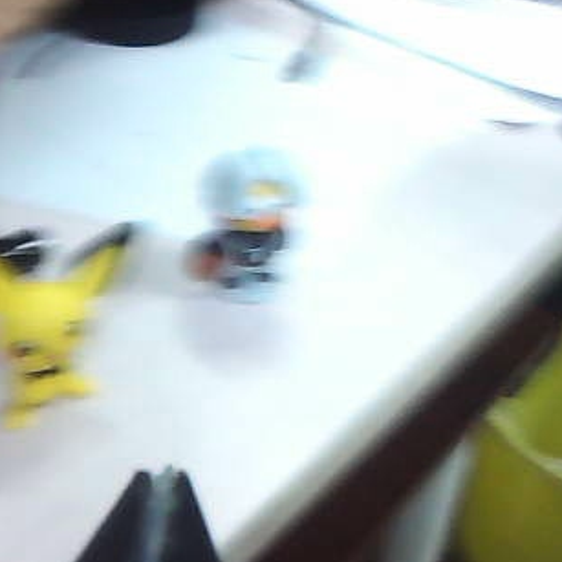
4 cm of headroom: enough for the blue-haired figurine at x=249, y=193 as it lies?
No
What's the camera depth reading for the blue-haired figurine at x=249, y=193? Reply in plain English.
Around 32.2 cm.
